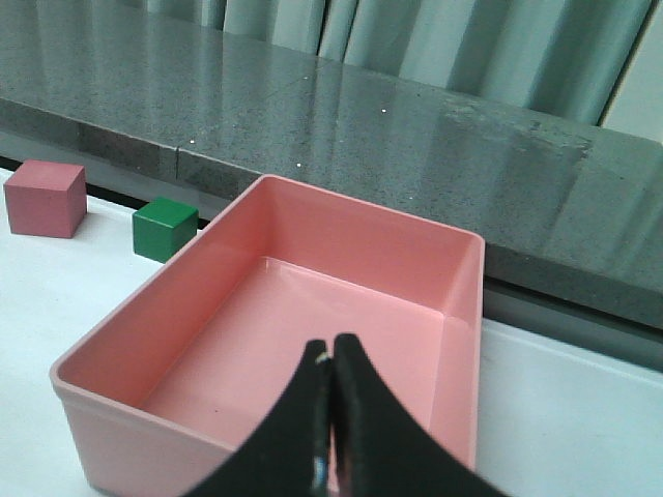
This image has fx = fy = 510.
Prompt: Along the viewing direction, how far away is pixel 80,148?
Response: 60 cm

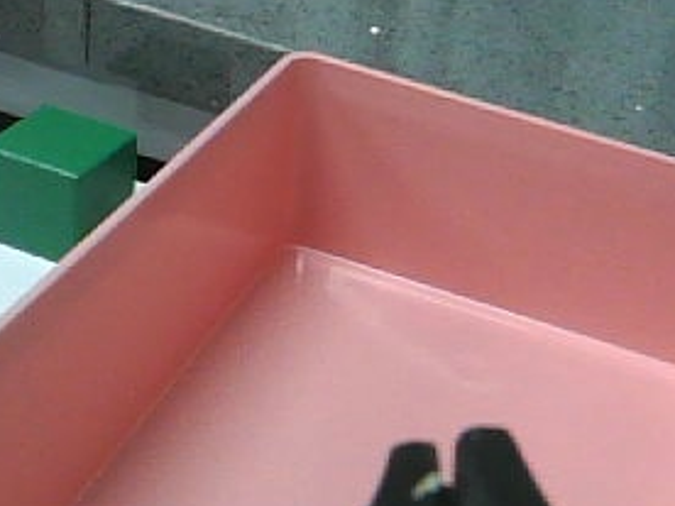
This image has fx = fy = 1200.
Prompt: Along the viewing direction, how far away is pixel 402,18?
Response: 61 cm

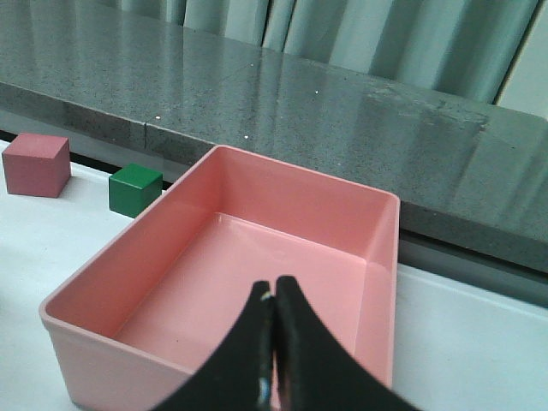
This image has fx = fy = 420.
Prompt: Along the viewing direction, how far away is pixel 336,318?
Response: 45 cm

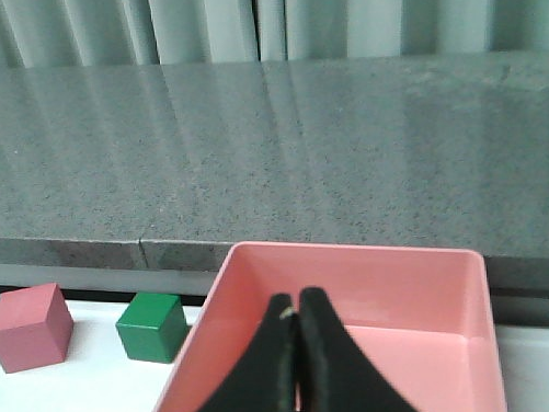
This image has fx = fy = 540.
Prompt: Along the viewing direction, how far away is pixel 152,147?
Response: 78 cm

